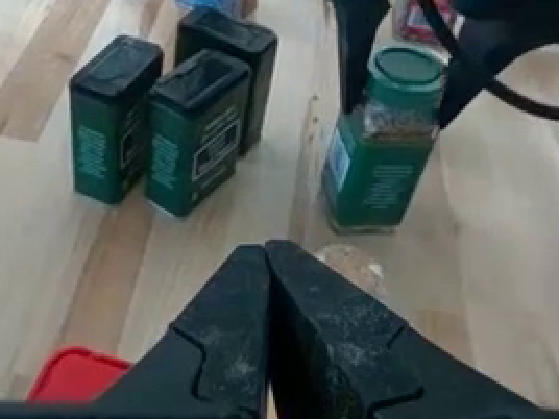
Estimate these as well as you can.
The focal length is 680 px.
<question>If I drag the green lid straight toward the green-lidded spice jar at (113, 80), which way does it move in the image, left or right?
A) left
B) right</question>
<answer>A</answer>
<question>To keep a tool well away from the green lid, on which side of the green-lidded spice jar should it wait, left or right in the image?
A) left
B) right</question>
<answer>A</answer>
